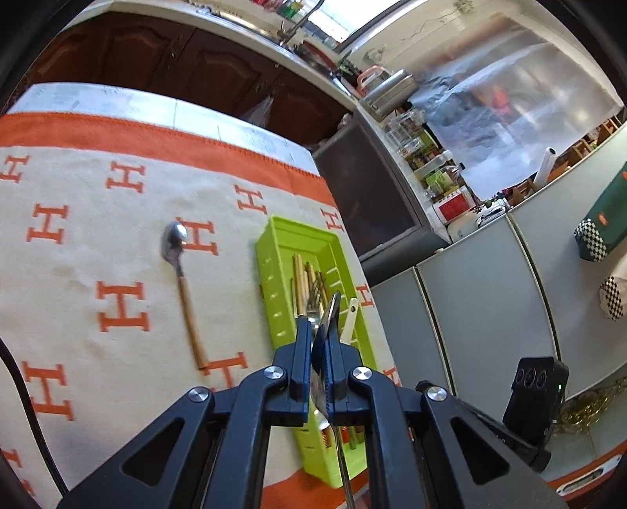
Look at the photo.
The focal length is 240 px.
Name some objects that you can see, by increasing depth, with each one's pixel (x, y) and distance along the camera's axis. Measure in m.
- white plastic utensil: [348, 332]; 0.282 m
- green plastic basket: [281, 238]; 0.306 m
- clear plastic bag: [259, 116]; 0.775 m

